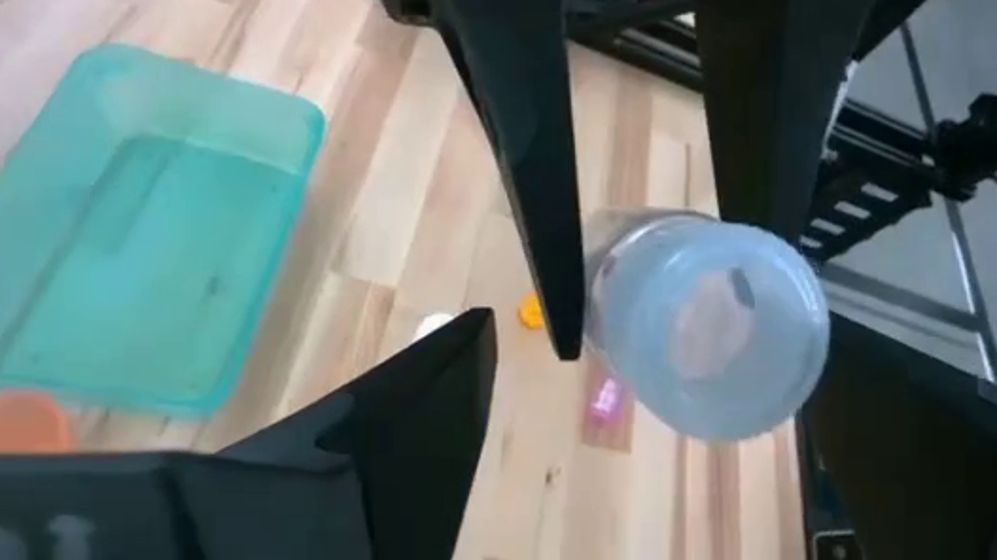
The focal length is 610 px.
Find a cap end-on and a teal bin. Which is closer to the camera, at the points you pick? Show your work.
Cap end-on: at (706, 324), depth ≈ 8.8 cm
Teal bin: at (140, 258), depth ≈ 35.1 cm
Comparison: 8.8 < 35.1
Closer to the camera: cap end-on
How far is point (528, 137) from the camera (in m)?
0.097
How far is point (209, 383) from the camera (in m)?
0.336
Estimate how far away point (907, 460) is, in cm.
7.2
